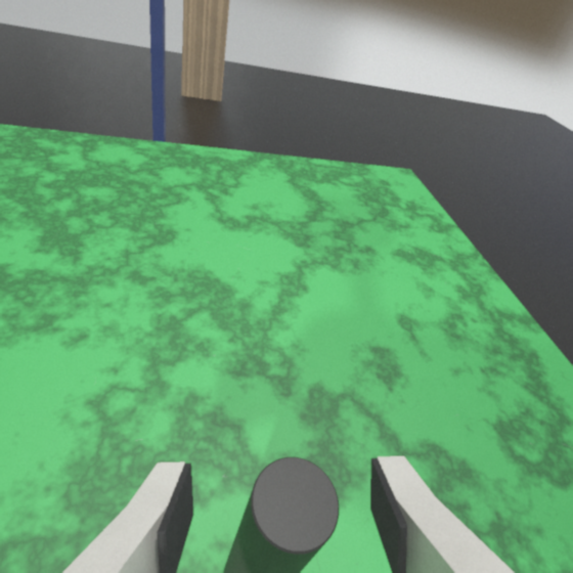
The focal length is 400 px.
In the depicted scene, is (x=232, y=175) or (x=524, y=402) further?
(x=232, y=175)

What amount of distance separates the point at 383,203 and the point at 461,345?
18.1 centimetres

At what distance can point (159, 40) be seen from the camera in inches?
43.01

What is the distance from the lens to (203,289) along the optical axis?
263 mm

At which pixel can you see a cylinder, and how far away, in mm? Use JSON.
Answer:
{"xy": [284, 519], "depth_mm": 99}

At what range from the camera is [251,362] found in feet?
0.75

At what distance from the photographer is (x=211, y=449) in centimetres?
18.7

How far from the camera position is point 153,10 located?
3.429 feet

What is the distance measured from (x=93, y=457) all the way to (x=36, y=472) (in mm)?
22

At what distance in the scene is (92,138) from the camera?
0.38 metres

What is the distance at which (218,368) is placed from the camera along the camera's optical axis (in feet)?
0.72

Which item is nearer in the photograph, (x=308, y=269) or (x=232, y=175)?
(x=308, y=269)

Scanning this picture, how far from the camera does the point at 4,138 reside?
1.150 ft

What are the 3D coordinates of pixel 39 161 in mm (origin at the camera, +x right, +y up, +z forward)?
(-208, 106, 336)

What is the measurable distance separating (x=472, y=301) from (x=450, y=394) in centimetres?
10.1

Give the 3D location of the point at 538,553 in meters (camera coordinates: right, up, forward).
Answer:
(0.115, -0.122, 0.182)

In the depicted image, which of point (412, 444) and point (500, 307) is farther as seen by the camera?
point (500, 307)

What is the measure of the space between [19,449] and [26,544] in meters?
0.04
